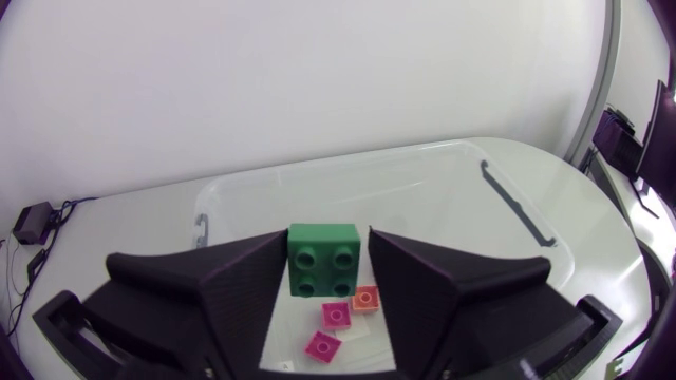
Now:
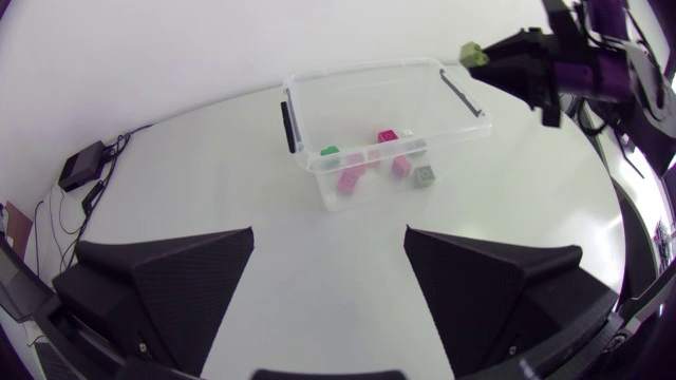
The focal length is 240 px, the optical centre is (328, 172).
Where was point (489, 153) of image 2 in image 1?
hidden
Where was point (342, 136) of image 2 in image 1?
hidden
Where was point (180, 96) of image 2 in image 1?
[123, 171]
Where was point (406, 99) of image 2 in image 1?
[419, 210]
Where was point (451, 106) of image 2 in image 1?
[497, 225]
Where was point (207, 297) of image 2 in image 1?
on the gripper
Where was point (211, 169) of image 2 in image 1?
hidden
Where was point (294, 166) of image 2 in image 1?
hidden
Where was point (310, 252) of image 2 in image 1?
out of view
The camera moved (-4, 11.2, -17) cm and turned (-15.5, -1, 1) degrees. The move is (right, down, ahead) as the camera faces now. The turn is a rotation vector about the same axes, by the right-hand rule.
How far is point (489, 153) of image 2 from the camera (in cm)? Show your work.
Same point in image 1: hidden, so can't triangulate
Depth by eye ≈ 47.3 cm
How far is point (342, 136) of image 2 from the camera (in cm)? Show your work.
Same point in image 1: hidden, so can't triangulate
Depth by eye ≈ 47.7 cm
